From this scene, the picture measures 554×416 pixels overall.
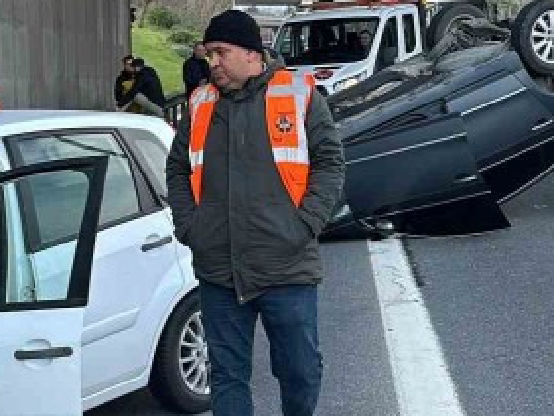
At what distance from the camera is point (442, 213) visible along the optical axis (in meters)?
11.3

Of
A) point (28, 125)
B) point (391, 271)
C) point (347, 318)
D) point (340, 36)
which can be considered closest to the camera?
point (28, 125)

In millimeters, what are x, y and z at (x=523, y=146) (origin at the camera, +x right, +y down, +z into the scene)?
(2052, -512, 11014)

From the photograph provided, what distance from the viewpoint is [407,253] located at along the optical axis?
10.6 m

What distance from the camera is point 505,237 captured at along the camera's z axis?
36.3 feet

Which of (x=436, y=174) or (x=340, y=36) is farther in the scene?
(x=340, y=36)

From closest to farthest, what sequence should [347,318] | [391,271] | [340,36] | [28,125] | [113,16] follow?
1. [28,125]
2. [347,318]
3. [391,271]
4. [340,36]
5. [113,16]

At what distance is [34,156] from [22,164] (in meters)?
0.13

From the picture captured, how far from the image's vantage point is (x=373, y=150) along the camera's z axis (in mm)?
10490

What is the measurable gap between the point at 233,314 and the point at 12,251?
0.84m

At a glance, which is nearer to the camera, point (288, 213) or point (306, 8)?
point (288, 213)

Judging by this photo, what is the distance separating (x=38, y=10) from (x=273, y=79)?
16.9m

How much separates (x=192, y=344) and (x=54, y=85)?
1685 centimetres

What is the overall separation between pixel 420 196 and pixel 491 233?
34.1 inches

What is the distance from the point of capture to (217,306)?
4.76 m

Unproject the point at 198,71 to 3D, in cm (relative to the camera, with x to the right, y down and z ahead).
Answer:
(-74, -128, 1209)

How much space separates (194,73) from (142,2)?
59.8m

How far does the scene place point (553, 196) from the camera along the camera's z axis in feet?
44.2

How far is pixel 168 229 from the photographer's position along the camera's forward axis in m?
5.84

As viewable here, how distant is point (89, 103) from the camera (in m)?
25.8

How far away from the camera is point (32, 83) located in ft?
67.3

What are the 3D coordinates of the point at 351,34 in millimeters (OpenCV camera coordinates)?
(1058, -2478, 18532)
